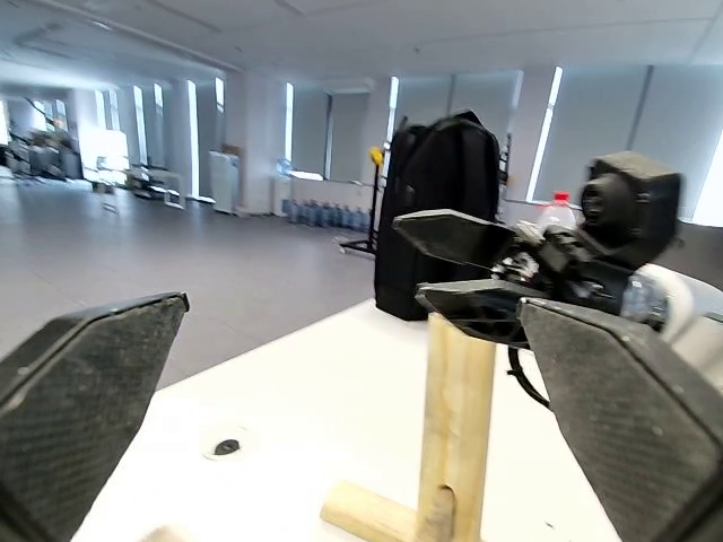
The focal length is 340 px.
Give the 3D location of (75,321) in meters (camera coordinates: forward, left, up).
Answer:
(0.063, 0.052, -0.006)

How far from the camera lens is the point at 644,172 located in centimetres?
18.1

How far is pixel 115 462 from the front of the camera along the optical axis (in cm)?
7.1

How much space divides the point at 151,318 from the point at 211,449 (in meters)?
0.399

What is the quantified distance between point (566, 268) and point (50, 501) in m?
0.224

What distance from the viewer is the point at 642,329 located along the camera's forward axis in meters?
0.065

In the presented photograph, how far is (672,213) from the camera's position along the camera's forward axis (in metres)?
0.180

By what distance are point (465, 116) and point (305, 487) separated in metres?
0.761

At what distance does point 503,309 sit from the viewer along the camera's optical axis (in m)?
0.186

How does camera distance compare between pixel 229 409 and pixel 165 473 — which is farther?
pixel 229 409

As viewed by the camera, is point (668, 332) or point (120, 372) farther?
point (668, 332)

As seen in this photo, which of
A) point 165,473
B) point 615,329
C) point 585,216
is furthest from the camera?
point 165,473

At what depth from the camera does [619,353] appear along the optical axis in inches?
2.44

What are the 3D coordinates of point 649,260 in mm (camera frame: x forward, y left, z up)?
(189, -159, 16)

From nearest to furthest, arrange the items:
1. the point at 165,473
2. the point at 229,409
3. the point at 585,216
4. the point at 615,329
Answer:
the point at 615,329 < the point at 585,216 < the point at 165,473 < the point at 229,409

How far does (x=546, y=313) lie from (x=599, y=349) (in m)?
0.019

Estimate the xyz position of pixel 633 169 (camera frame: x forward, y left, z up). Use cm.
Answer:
(18.5, -14.7, 6.4)

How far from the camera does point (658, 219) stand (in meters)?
0.178

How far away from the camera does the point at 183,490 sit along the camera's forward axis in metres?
0.355

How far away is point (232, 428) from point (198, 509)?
0.117 m

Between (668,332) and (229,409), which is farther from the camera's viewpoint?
(229,409)

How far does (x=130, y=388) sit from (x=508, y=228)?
0.221 meters

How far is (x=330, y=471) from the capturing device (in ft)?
1.311
